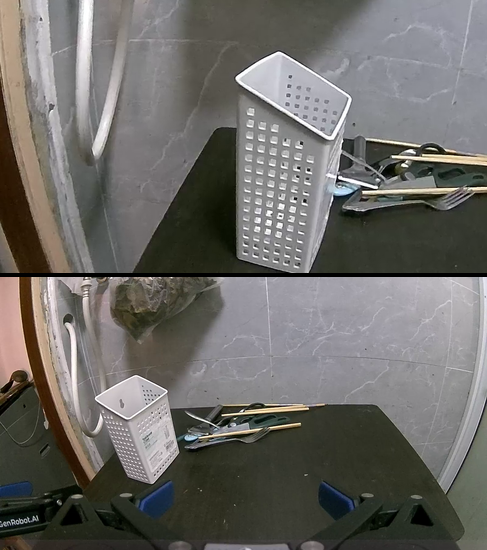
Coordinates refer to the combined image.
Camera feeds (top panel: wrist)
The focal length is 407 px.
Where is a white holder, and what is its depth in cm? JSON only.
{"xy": [288, 170], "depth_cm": 31.5}
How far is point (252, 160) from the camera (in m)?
0.320
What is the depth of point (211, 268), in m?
0.365
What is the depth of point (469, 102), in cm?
59.9
